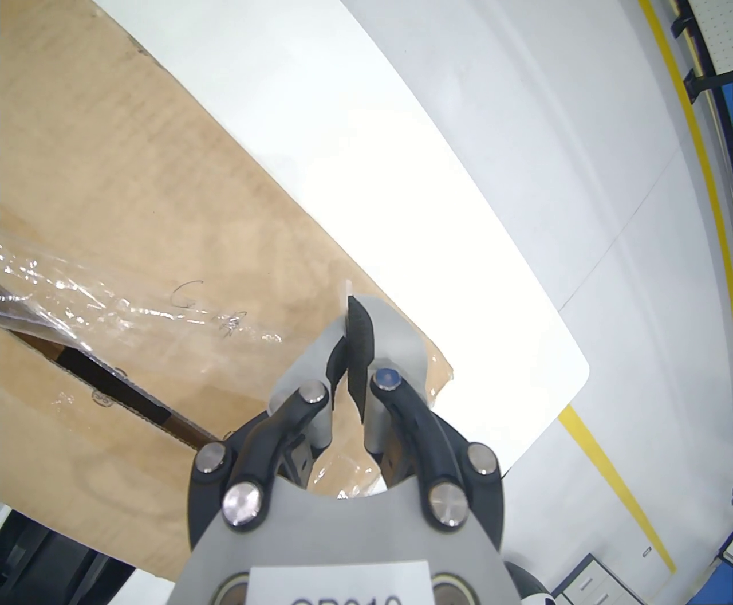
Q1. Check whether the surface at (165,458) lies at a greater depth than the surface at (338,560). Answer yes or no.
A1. yes

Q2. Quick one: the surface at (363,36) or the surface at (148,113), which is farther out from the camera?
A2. the surface at (363,36)

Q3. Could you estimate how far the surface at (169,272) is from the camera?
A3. 13.0 centimetres

